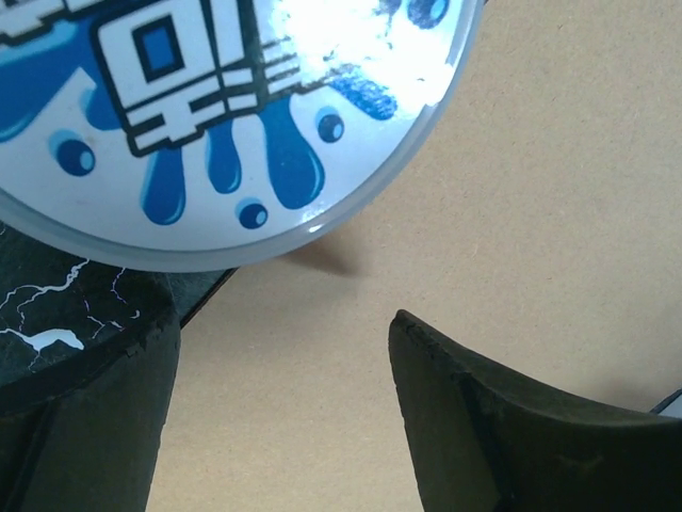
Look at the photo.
point (x=181, y=282) distance to camera:
138 mm.
Distance (point (x=428, y=317), point (x=491, y=166)):
64 mm.
closest between point (x=353, y=196) and point (x=422, y=198):
Point (x=353, y=196).
